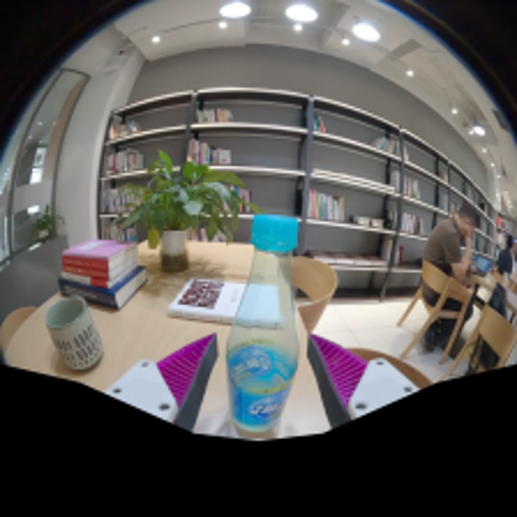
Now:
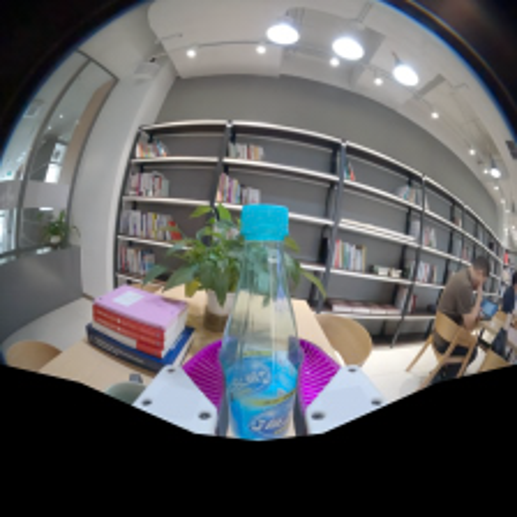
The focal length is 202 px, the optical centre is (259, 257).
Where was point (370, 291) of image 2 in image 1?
[352, 242]
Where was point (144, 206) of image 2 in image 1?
[121, 182]
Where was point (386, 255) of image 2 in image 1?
[367, 206]
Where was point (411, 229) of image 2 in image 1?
[392, 180]
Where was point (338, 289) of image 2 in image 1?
[317, 240]
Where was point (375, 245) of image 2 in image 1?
[353, 196]
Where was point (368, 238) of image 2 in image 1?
[345, 189]
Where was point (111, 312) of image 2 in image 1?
[74, 257]
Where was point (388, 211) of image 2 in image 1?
[365, 162]
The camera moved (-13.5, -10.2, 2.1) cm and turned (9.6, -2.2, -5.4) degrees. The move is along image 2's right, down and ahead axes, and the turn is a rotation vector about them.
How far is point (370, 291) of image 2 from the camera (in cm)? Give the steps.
In image 1: (352, 242)
Lens distortion: too large to triangulate
Estimated depth: about 207.9 cm
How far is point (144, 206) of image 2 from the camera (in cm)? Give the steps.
In image 1: (121, 182)
Lens distortion: too large to triangulate
Estimated depth: about 198.6 cm
